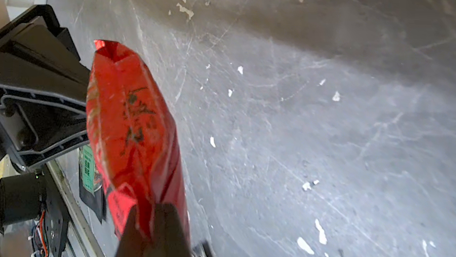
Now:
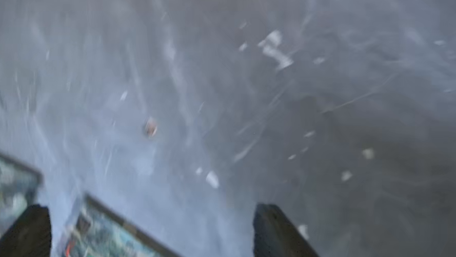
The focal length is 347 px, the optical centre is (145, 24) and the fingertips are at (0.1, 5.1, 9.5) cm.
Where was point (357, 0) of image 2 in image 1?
out of view
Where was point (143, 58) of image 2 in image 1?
[131, 44]
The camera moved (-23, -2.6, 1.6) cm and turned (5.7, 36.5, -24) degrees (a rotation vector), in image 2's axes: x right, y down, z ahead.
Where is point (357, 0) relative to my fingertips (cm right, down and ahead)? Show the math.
In image 1: out of view, so can't triangulate
Estimated depth: about 23.2 cm
Right of the camera = (x - centre x) * depth / focal length = (357 - 145) * 23.2 / 347 = 14.2 cm
Down from the camera = (y - centre y) * depth / focal length = (0 - 24) * 23.2 / 347 = -1.6 cm
From the fingertips = (right, down, depth) - fingertips = (14.2, -1.6, 23.2) - (0.1, 5.1, 9.5) = (14.1, -6.7, 13.7) cm
Between the fingers? no
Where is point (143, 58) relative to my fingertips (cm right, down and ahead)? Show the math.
In image 1: (131, 44)
Lens distortion: small
Without the rotation = (131, 44) rotated by (-5.7, -36.5, 24) degrees = (-147, 24)
Disparity in x = -147 - 143 = -290 px
Pixels from centre = -147 - 145 = -292 px
Depth = (focal length * move right - pixels from centre * move ahead) / disparity = (347 * (-23) - (-292) * 1.6) / (-290) = (-7981 - (-467.2)) / (-290) = -7513.8 / (-290) = 25.9 cm
Right of the camera = (x - centre x) * depth / focal length = (143 - 145) * 25.9 / 347 = -0.1 cm
Down from the camera = (y - centre y) * depth / focal length = (58 - 24) * 25.9 / 347 = 2.5 cm
From the fingertips = (right, down, depth) - fingertips = (-0.1, 2.5, 25.9) - (0.1, 5.1, 9.5) = (-0.2, -2.6, 16.4) cm
Between the fingers? no
